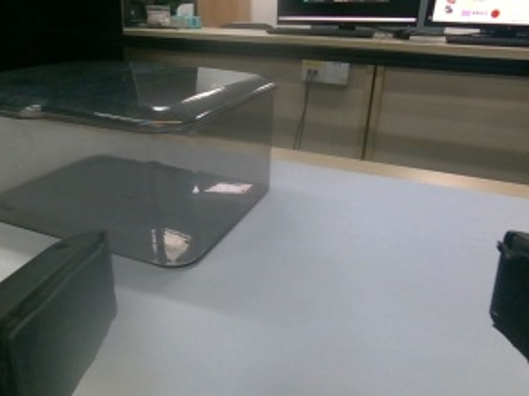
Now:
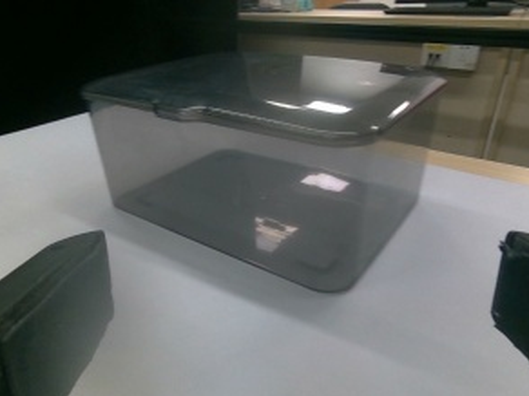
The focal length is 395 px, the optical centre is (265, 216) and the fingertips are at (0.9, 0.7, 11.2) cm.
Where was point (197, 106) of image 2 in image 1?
[38, 104]
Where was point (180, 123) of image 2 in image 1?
[24, 122]
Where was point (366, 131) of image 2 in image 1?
[191, 119]
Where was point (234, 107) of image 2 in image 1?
[73, 104]
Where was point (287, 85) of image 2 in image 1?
[131, 86]
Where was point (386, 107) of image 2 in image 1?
[215, 101]
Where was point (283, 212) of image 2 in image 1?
[140, 204]
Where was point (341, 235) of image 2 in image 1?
[182, 216]
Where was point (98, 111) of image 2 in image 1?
out of view
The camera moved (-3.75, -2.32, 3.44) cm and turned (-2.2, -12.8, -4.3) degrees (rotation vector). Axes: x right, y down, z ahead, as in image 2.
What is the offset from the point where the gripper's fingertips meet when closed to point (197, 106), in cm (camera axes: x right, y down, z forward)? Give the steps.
In image 1: (38, 104)
Lens distortion: small
Without the rotation = (38, 104) rotated by (2.2, 12.8, 4.3) degrees = (150, 86)
Parallax in x = 150 − 197 = -47 px
Pixels from centre = 150 − 265 = -115 px
Depth = (focal length × move right − pixels from centre × move ahead) ÷ parallax = (395 × (-3.75) − (-115) × 3.44) ÷ (-47) = (-1481.25 − (-395.6)) ÷ (-47) = -1085.65 ÷ (-47) = 23.1 cm
Right of the camera = (x − centre x) × depth ÷ focal length = (197 − 265) × 23.1 ÷ 395 = -4.0 cm
Down from the camera = (y − centre y) × depth ÷ focal length = (106 − 216) × 23.1 ÷ 395 = -6.4 cm
From the fingertips = (right, down, depth) − fingertips = (-4.0, -6.4, 23.1) − (0.9, 0.7, 11.2) = (-4.9, -7.1, 11.9) cm
Would closing now pinch that exact spot? no
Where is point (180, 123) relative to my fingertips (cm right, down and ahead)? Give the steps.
In image 1: (24, 122)
Lens distortion: small
Without the rotation = (24, 122) rotated by (2.2, 12.8, 4.3) degrees = (138, 103)
Parallax in x = 138 − 180 = -42 px
Pixels from centre = 138 − 265 = -127 px
Depth = (focal length × move right − pixels from centre × move ahead) ÷ parallax = (395 × (-3.75) − (-127) × 3.44) ÷ (-42) = (-1481.25 − (-436.88)) ÷ (-42) = -1044.37 ÷ (-42) = 24.9 cm
Right of the camera = (x − centre x) × depth ÷ focal length = (180 − 265) × 24.9 ÷ 395 = -5.4 cm
Down from the camera = (y − centre y) × depth ÷ focal length = (123 − 216) × 24.9 ÷ 395 = -5.9 cm
From the fingertips = (right, down, depth) − fingertips = (-5.4, -5.9, 24.9) − (0.9, 0.7, 11.2) = (-6.3, -6.6, 13.7) cm
Would closing now pinch that exact spot? no
